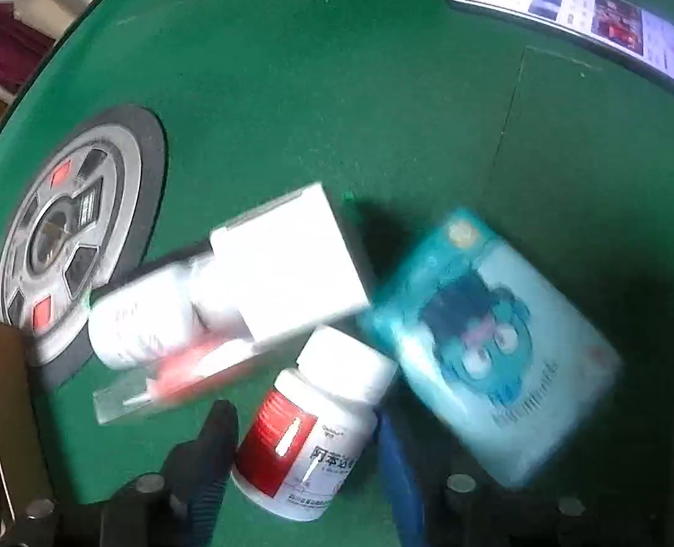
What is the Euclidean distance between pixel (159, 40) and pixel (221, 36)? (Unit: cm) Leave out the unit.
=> 8.7
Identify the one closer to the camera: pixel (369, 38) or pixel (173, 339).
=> pixel (173, 339)
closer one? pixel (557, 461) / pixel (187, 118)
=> pixel (557, 461)
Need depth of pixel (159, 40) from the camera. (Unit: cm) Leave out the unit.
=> 26.5
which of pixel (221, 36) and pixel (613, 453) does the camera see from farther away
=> pixel (221, 36)
